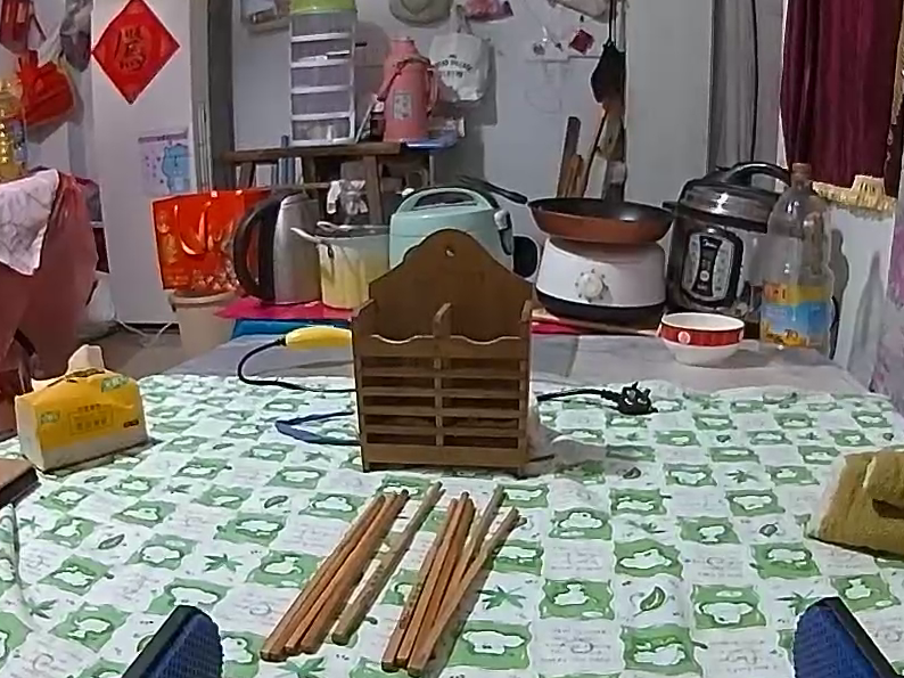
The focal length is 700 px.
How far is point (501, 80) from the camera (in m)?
2.507
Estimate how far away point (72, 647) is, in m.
0.321
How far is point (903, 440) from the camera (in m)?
0.648
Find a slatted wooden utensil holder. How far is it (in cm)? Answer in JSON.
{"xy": [442, 326], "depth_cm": 56.2}
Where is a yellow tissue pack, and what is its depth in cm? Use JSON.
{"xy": [82, 414], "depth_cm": 56.9}
